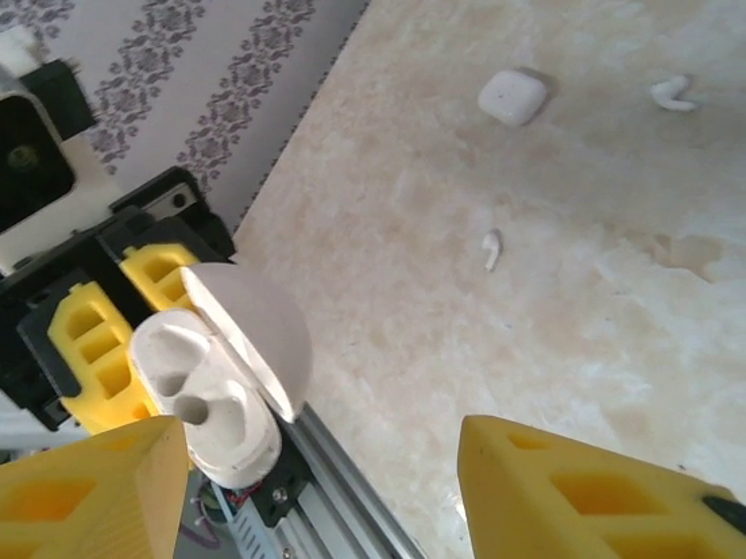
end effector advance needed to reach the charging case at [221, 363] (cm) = 3
